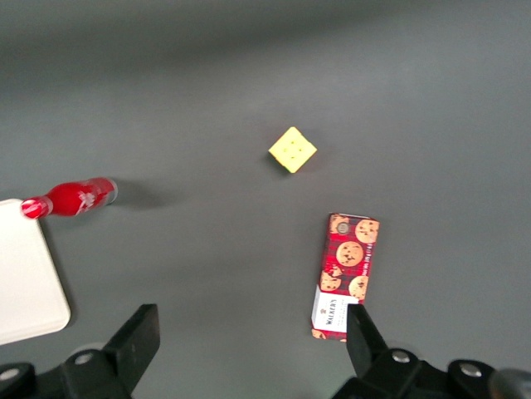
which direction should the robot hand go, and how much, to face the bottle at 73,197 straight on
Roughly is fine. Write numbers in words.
Twenty-eight centimetres to the left, two centimetres up

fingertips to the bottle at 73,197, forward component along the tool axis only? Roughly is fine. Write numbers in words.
Thirty-two centimetres

